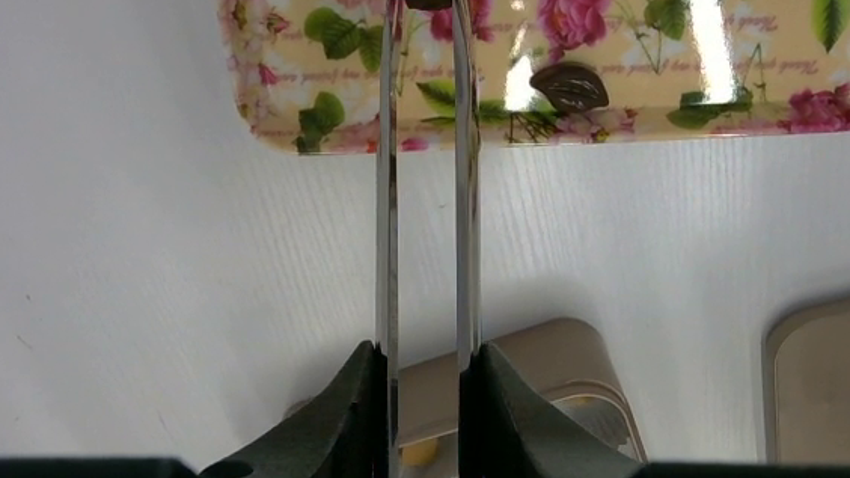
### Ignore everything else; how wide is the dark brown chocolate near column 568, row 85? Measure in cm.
approx. 2.3cm

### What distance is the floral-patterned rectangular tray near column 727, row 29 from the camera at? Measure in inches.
approx. 9.1in

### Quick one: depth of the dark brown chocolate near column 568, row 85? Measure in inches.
approx. 9.3in

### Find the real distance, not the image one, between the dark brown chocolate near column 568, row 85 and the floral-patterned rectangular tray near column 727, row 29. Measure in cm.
approx. 6.5cm

